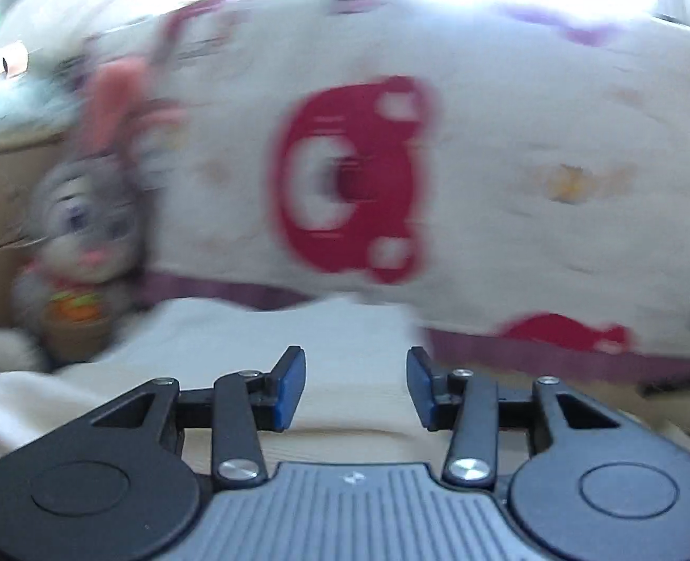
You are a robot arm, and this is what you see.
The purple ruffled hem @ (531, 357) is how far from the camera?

438 mm

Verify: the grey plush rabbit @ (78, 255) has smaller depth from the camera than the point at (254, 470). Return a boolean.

false

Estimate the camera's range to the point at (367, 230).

454 mm

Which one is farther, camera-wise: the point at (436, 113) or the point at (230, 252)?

the point at (230, 252)

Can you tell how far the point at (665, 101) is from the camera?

309 mm

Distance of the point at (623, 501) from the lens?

44 mm

